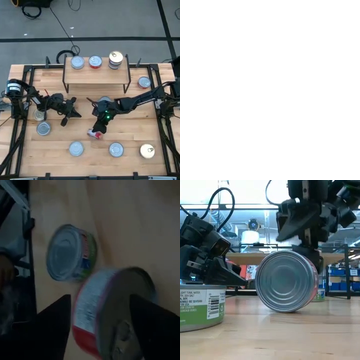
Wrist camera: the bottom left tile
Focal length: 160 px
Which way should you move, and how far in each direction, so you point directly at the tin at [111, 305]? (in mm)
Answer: Right by 8mm, down by 7mm.
